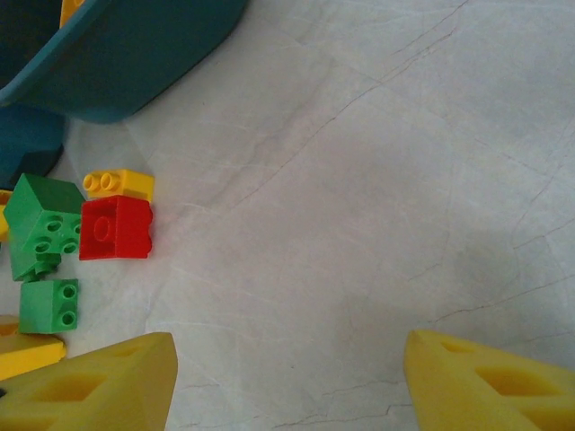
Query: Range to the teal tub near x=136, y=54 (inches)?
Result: approx. 6.4 in
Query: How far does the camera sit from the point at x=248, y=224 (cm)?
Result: approx. 16.3 cm
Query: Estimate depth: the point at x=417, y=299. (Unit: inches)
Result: approx. 4.8 in
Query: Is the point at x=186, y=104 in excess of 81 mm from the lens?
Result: yes
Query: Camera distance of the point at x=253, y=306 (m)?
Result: approx. 0.156 m
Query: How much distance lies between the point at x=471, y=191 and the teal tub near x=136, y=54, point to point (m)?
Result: approx. 0.154 m
